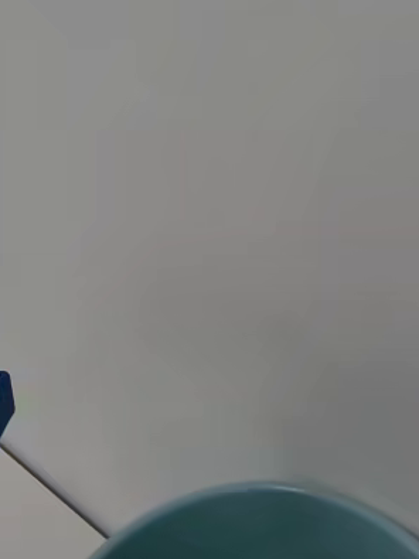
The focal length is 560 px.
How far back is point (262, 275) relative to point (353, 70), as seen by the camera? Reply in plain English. Depth difference is 5.9 cm.
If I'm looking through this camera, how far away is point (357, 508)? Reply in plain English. Somewhere near 23.0 cm.
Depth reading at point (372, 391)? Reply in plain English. 20.1 cm or so.
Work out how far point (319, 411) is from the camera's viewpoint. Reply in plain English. 22.7 cm from the camera.
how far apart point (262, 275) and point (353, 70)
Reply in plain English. The distance is about 8.5 cm.
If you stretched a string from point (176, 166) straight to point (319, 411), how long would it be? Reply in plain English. Around 11.3 cm.
